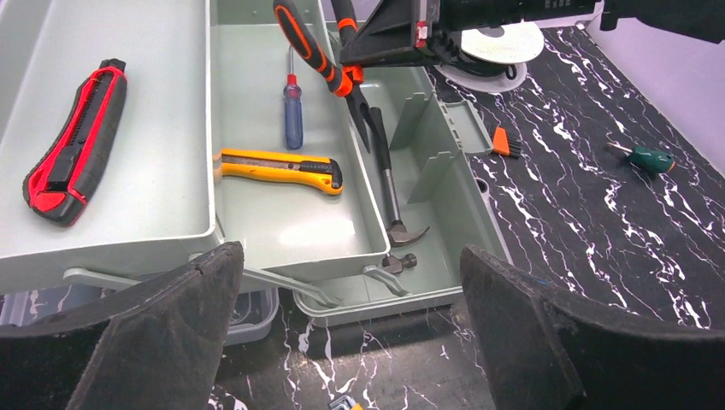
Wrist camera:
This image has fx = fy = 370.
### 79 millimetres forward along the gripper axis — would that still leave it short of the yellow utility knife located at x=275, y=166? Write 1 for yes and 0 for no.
1

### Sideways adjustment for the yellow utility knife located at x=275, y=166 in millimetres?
75 to the left

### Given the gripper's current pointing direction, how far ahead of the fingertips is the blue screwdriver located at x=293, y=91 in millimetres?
280

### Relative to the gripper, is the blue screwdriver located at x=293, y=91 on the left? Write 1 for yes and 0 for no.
1

